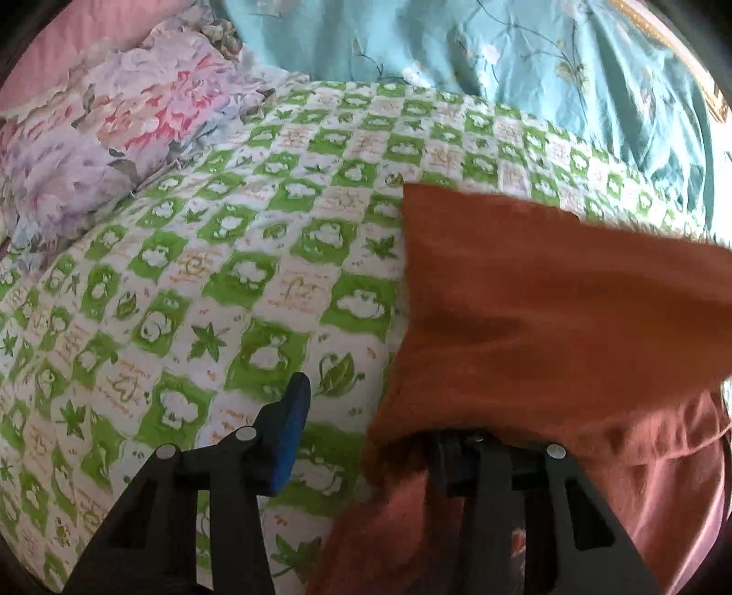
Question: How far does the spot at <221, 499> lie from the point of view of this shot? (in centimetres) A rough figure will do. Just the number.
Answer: 5

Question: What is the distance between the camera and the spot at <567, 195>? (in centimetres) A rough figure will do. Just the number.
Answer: 24

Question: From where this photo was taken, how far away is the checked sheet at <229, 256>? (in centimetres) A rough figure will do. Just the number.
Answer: 18

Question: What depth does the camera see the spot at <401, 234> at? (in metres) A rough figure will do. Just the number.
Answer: 0.20

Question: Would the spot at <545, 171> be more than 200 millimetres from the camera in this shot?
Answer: Yes

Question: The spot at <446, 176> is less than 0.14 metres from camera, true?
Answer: No

